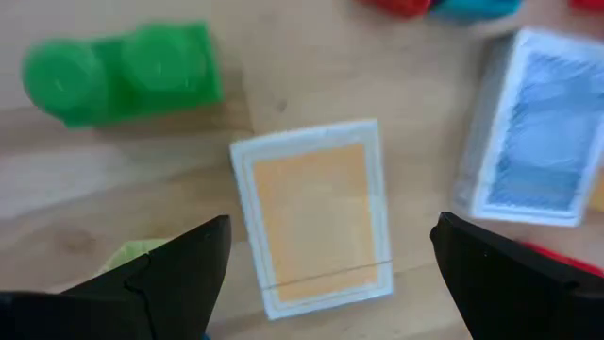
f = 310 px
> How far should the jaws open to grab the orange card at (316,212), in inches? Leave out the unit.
2.6
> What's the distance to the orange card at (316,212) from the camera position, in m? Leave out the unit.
0.142
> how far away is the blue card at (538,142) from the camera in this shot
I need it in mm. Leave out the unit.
148
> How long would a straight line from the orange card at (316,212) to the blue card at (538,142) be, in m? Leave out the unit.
0.114
